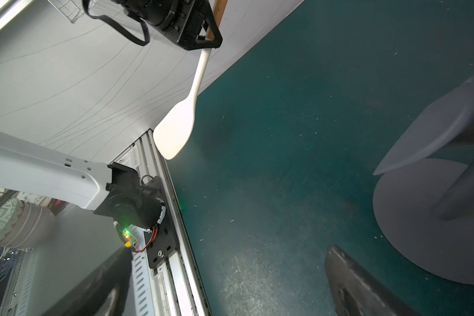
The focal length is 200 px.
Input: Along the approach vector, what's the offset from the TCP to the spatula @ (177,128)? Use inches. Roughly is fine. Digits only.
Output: 12
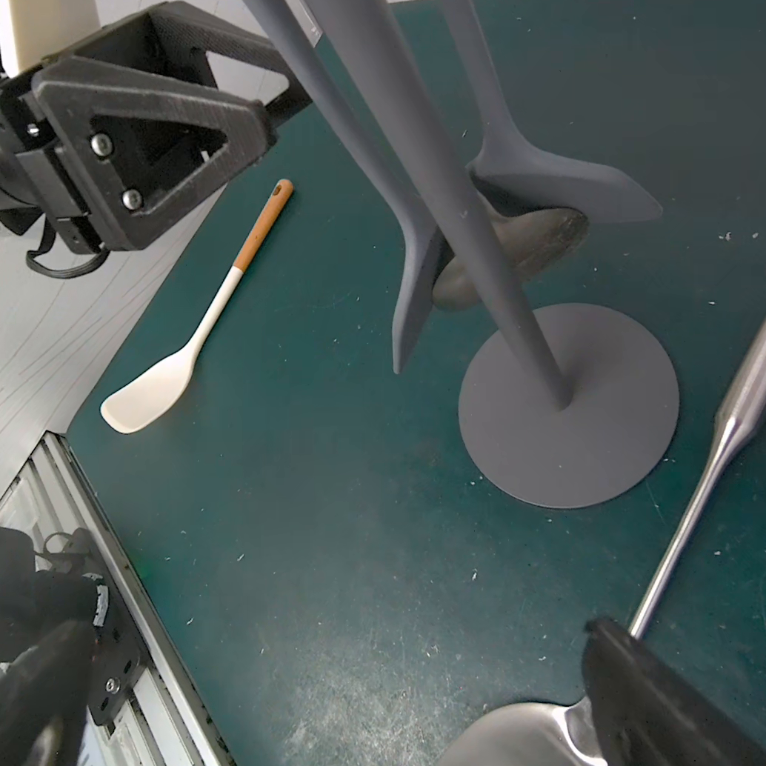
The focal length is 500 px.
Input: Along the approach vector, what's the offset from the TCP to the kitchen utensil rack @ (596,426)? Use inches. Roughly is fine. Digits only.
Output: 8
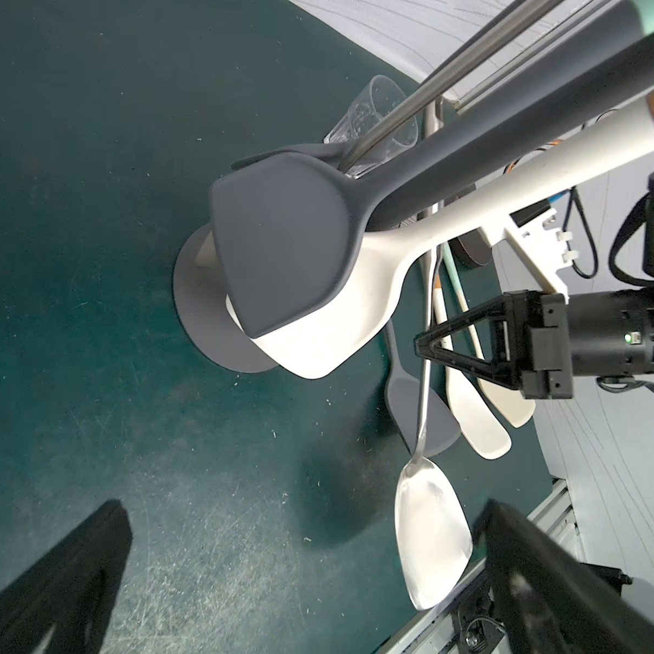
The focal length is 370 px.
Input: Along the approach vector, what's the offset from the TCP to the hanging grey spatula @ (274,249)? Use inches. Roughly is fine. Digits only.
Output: 5
